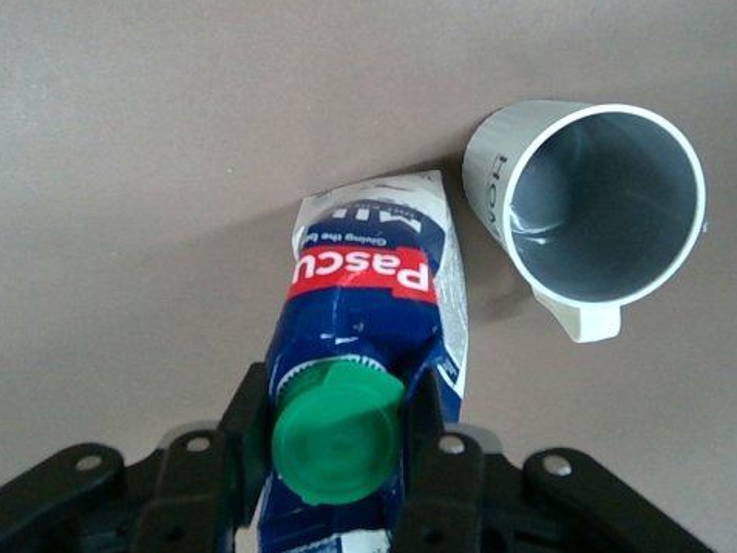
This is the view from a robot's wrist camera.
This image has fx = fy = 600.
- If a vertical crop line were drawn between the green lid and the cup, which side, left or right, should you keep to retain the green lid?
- left
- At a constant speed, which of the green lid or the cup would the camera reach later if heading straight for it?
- the cup
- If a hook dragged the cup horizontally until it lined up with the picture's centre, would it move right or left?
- left
